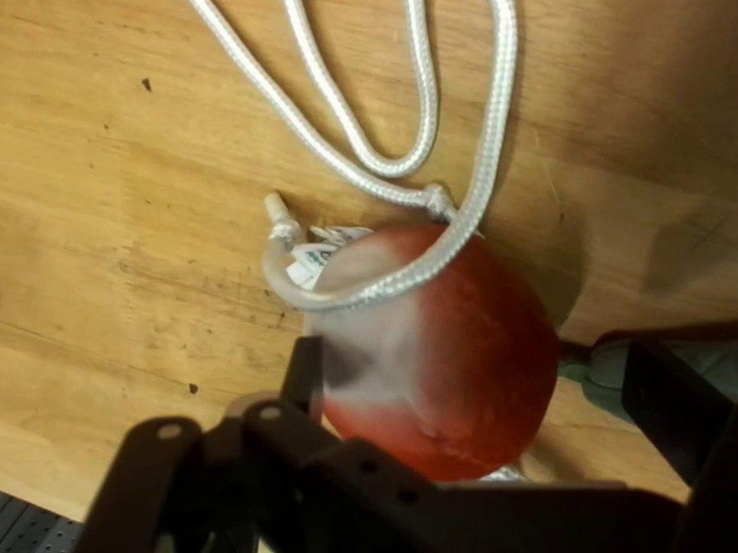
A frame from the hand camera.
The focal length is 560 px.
The spot at pixel [101, 129] or the spot at pixel [47, 319]: which one is nearer the camera? Reply in plain English. Answer: The nearer one is the spot at pixel [101, 129].
Find the depth of the spot at pixel [317, 126]. Reply in plain English. Answer: The spot at pixel [317, 126] sits about 19.6 cm away.
Is the camera more than 20 cm away from the spot at pixel [729, 427]? Answer yes or no. Answer: No.
Depth reading at the spot at pixel [381, 479]? Reply in plain English. Answer: It's 8.8 cm away.
Tell me how far into the scene the spot at pixel [191, 428] sits, measured from the camera. Reply in plain English. Answer: 10.8 cm or so.
From where this photo was taken, how far away is the spot at pixel [134, 463]? Reply in plain English. Answer: Approximately 9.7 cm.
